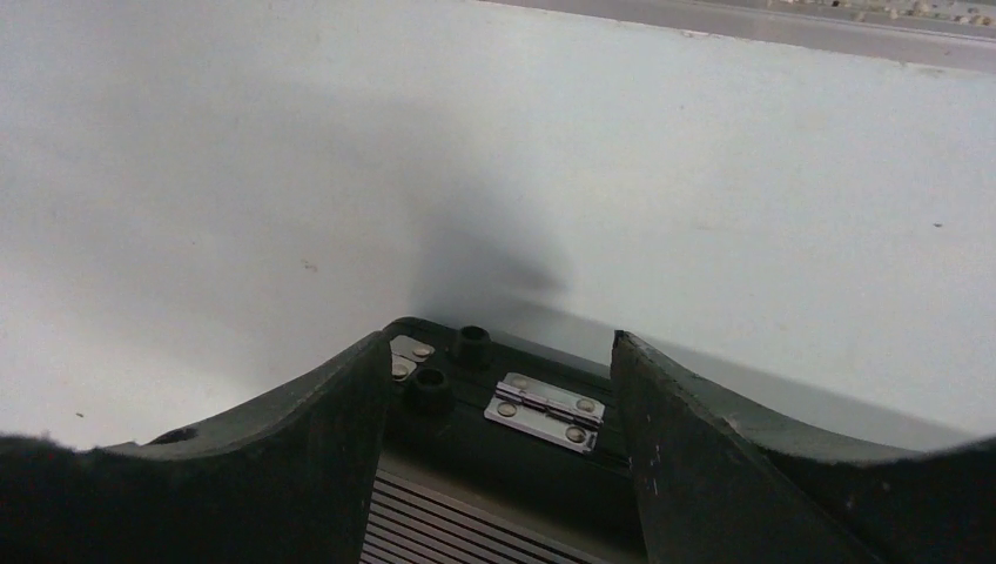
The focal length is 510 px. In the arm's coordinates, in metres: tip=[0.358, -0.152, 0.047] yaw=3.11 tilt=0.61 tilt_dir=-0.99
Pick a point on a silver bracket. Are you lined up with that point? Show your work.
Silver bracket: pixel (547, 411)
Where the gripper would land if lowered straight down: (536, 298)
Error right in the picture ≈ 0.017 m
Error up in the picture ≈ -0.017 m
Picture right, in the arm's axes = (cos(yaw), sin(yaw)) = (cos(3.11), sin(3.11)) = (-1.000, 0.032)
Picture up, in the arm's axes = (-sin(yaw), cos(yaw)) = (-0.032, -1.000)
Move = error right × picture right + error up × picture up = 0.017 × (-1.000, 0.032) + (-0.017) × (-0.032, -1.000) = (-0.016, 0.018) m
New position = tip + move = (0.358, -0.152) + (-0.016, 0.018) = (0.342, -0.134) m
Length of the move = √((-0.016)² + 0.018²) = 0.024 m
Lined up (within 0.02 m)? 0.024 ≥ 0.02, so no
